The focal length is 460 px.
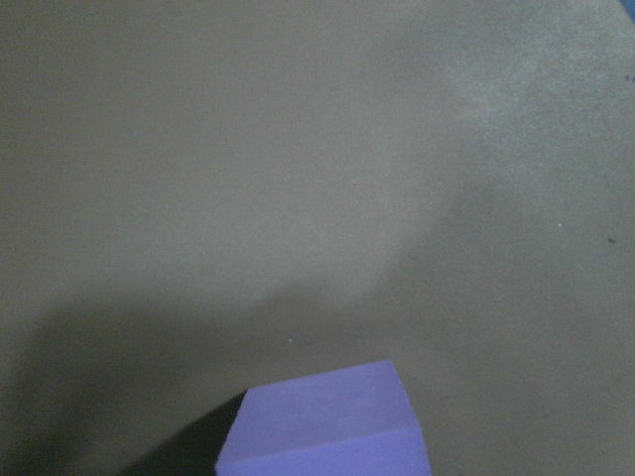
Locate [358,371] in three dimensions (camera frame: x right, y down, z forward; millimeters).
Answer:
(16, 54, 183)

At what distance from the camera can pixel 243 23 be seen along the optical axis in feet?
0.608

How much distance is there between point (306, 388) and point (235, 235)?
67mm

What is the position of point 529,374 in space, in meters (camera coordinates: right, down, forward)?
(0.087, 0.057, 0.190)

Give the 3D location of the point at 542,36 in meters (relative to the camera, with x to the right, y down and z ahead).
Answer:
(0.090, -0.081, 0.184)

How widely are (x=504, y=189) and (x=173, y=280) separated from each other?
14.1 cm

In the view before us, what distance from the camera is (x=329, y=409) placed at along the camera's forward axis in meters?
0.155

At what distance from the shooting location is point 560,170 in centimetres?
18.6

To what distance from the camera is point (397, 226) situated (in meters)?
0.188

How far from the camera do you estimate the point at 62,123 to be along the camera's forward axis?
7.40 inches

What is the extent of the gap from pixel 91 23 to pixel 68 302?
0.379ft

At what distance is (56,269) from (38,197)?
3.0cm

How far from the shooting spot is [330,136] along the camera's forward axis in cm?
18.7

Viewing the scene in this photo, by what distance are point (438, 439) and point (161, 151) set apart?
0.545ft

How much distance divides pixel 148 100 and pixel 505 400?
19.2cm

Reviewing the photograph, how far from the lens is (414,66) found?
18.5cm

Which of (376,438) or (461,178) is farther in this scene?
(461,178)

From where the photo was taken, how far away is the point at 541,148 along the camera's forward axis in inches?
7.31

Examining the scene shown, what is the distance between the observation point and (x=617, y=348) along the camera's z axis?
189 millimetres

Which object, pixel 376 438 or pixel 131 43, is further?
pixel 131 43

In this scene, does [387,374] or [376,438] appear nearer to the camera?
[376,438]
